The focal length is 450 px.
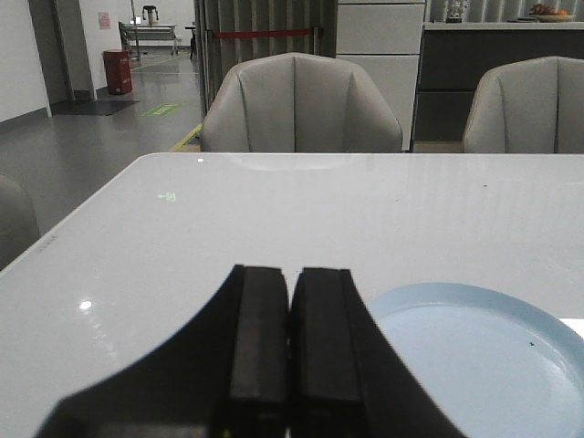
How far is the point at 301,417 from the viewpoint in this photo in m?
0.069

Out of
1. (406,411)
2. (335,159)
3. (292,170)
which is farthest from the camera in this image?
(335,159)

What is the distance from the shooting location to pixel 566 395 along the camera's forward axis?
32.9 cm

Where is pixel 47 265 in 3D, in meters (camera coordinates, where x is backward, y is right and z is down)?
(-0.506, -0.275, 0.075)

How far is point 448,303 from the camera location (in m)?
0.437

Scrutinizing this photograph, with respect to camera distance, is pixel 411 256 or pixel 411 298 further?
pixel 411 256

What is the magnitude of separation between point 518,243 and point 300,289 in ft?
1.713

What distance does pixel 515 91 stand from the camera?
104.2 cm

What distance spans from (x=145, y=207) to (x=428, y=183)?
452 mm

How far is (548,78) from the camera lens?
3.465 feet

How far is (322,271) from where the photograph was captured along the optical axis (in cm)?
11.2

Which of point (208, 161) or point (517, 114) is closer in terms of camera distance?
point (208, 161)

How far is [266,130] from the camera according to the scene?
3.800ft

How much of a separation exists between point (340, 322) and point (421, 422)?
0.027 meters

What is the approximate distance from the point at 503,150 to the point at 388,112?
0.906 ft

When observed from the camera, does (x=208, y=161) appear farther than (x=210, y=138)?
No

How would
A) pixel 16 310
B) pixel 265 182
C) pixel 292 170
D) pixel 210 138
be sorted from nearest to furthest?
1. pixel 16 310
2. pixel 265 182
3. pixel 292 170
4. pixel 210 138

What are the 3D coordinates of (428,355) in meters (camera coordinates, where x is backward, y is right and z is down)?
(-0.370, 0.111, 0.129)

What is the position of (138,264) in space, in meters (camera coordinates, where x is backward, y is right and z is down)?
(-0.510, -0.175, 0.074)

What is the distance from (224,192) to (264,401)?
0.653 metres

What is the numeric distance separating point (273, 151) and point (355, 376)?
111.0cm

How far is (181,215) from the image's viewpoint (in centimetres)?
63.2

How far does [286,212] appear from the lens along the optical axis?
2.111 feet
